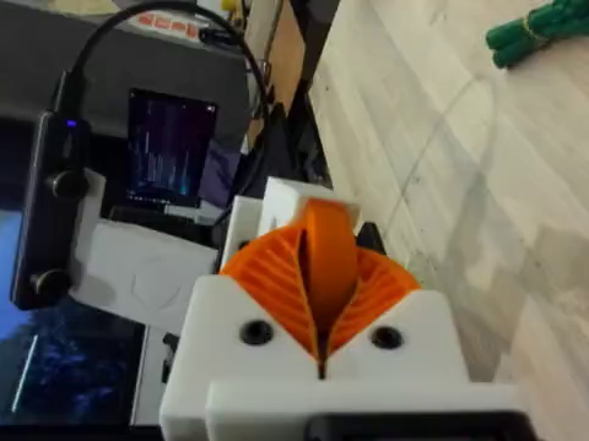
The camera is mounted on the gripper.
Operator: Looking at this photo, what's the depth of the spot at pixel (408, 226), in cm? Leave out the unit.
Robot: 44.6
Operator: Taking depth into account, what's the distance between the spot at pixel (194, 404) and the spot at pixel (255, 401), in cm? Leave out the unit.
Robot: 1.9
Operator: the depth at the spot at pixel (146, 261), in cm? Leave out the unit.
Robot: 30.1
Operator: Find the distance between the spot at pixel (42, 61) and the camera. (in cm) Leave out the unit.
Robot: 319.0
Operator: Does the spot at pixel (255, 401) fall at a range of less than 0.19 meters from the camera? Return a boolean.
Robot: true
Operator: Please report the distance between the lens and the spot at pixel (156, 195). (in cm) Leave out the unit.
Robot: 219.6
